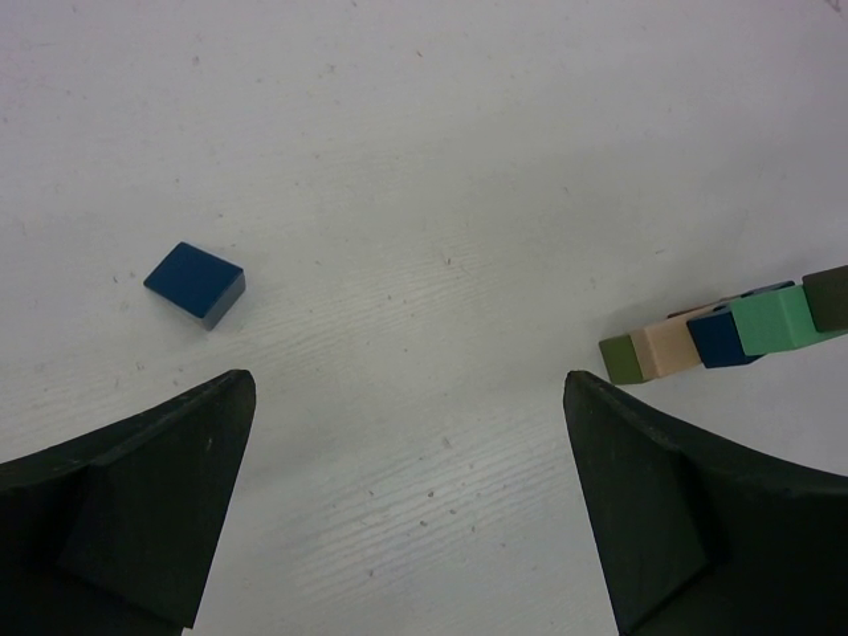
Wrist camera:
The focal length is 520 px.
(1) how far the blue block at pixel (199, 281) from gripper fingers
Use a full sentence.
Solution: Measured at the fingertips, my distance to the blue block at pixel (199, 281) is 145 mm.
